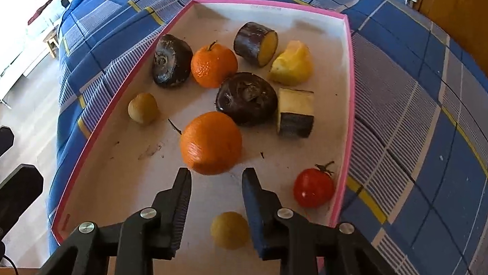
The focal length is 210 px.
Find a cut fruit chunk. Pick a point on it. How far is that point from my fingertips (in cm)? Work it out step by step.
Where the fingertips would meet: at (218, 175), depth ≈ 12.9 cm
Cut fruit chunk: at (297, 103), depth ≈ 12.9 cm
Forward = object depth - fingertip depth = 12.9 - 12.9 = 0.0 cm
Right of the fingertips ≈ 5.2 cm
Down from the fingertips ≈ -4.6 cm
Distance = √(forward² + right² + down²) = √(0.0² + 5.2² + (-4.6)²) = 6.9 cm
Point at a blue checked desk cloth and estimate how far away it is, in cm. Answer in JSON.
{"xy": [121, 17], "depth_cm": 31.3}
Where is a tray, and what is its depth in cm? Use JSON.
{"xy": [127, 162], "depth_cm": 17.0}
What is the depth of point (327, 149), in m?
0.138
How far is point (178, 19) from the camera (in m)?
0.225
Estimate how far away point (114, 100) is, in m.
0.174
